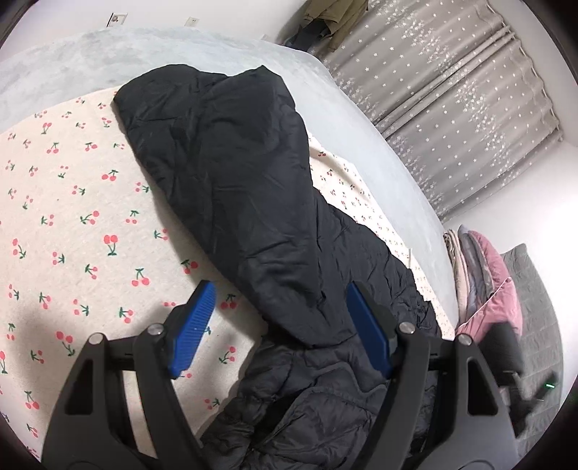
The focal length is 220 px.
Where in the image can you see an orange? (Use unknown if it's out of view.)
unknown
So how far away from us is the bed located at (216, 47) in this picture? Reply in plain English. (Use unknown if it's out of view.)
The bed located at (216, 47) has a depth from the camera of 1.3 ft.
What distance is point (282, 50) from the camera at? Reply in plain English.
Measured from the camera, point (282, 50) is 2.5 ft away.
